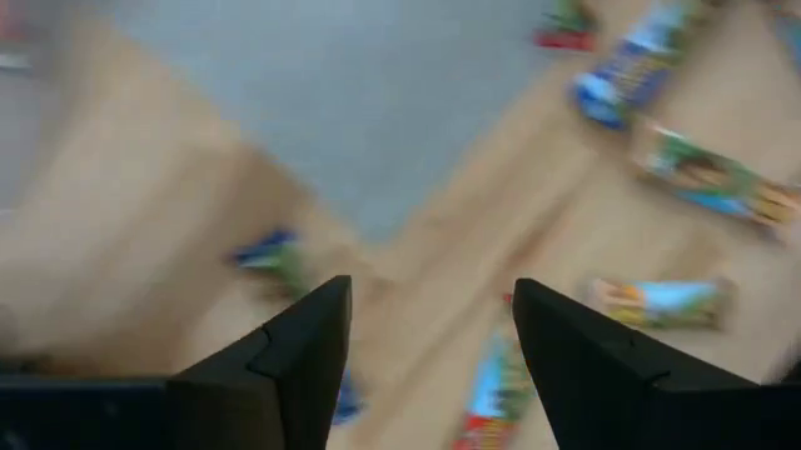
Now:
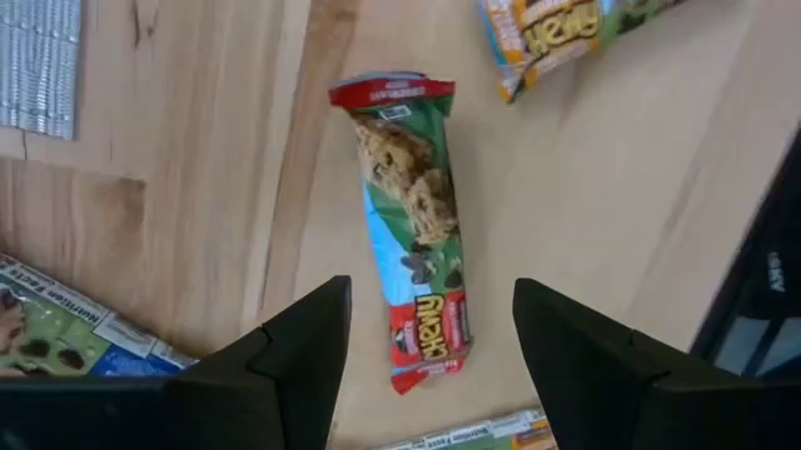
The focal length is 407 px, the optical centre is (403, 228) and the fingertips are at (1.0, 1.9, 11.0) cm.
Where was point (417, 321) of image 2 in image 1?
[482, 430]
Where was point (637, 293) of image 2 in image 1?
out of view
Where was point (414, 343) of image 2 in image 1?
[476, 441]
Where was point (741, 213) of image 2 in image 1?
out of view
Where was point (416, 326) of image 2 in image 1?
[480, 432]
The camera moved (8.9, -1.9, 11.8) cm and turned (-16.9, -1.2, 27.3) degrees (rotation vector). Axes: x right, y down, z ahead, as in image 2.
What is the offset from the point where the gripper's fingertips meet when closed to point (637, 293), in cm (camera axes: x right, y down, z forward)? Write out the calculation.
In image 1: out of view, so can't triangulate
Depth ≈ 19.9 cm
Right of the camera ≈ 11.6 cm
Down from the camera ≈ 3.2 cm
Offset = (right, down, depth) - fingertips = (11.6, 3.2, 19.9) - (1.0, 1.9, 11.0) = (10.6, 1.3, 8.9) cm
Between the fingers? no
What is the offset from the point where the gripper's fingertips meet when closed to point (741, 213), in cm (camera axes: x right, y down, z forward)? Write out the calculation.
In image 1: out of view, so can't triangulate
Depth ≈ 19.9 cm
Right of the camera ≈ 16.8 cm
Down from the camera ≈ -0.8 cm
Offset = (right, down, depth) - fingertips = (16.8, -0.8, 19.9) - (1.0, 1.9, 11.0) = (15.8, -2.7, 8.9) cm
Between the fingers? no
